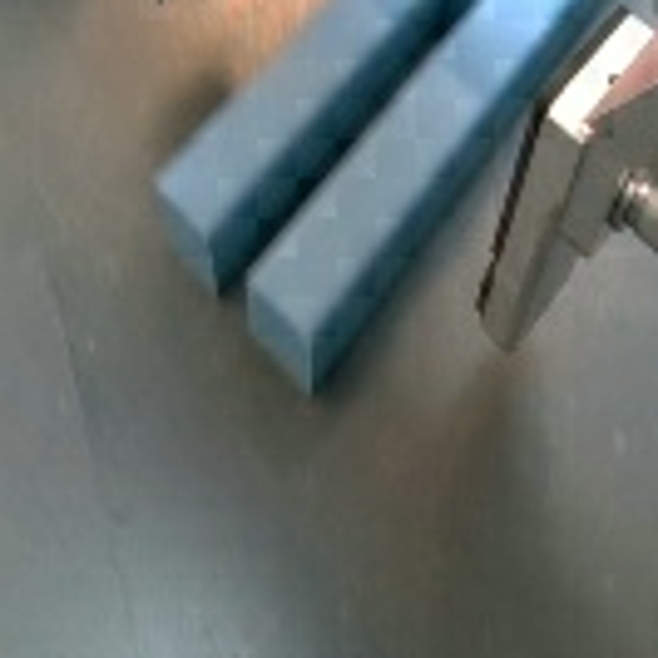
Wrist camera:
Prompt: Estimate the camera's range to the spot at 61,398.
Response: 14.2 cm

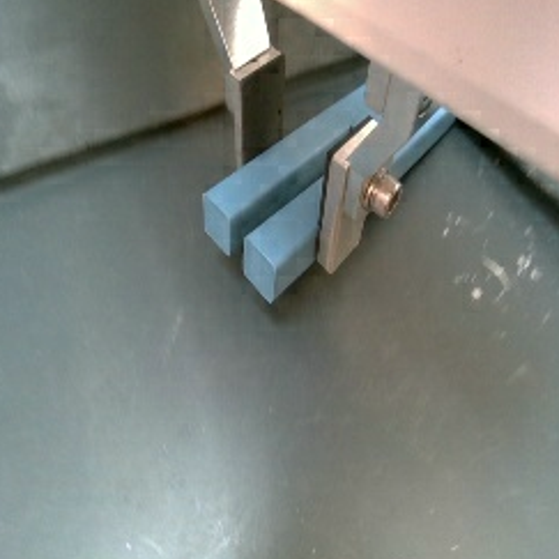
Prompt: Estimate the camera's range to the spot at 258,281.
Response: 13.5 cm

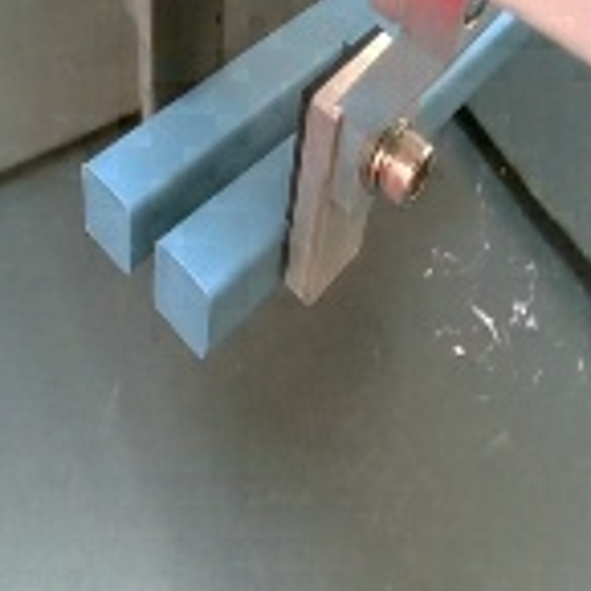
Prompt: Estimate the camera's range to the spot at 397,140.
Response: 11.9 cm

